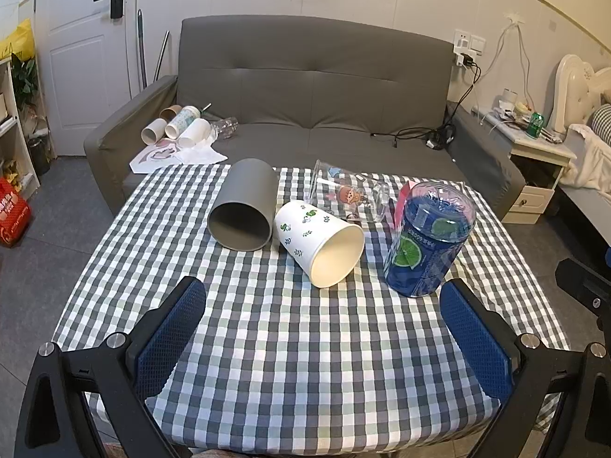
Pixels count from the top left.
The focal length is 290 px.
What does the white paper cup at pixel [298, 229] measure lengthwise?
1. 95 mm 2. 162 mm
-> 1
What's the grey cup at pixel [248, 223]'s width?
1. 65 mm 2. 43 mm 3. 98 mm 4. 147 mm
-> 1
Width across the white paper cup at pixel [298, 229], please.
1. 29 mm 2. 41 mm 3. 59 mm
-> 3
